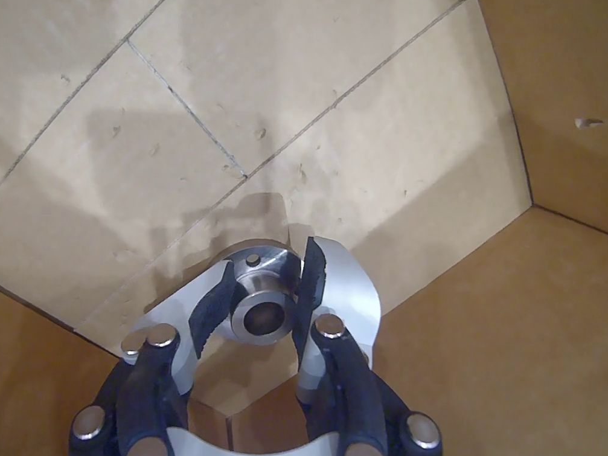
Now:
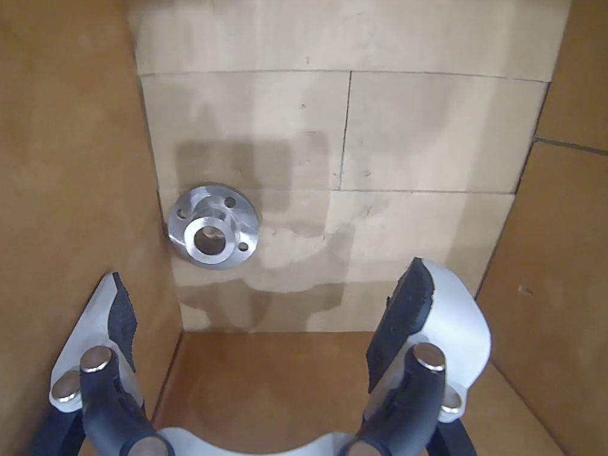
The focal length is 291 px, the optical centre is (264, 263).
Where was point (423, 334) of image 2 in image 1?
moved
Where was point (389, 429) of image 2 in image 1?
on the gripper
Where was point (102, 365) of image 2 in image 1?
on the gripper
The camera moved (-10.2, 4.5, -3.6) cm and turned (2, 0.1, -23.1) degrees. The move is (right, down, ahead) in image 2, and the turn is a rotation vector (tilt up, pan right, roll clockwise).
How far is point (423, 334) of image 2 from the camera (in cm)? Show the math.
Same point in image 1: it moved, so can't triangulate
Depth by eye ≈ 8.4 cm
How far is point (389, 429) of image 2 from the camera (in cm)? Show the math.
Same point in image 1: it moves with the camera, so can't triangulate
Depth by eye ≈ 6.3 cm
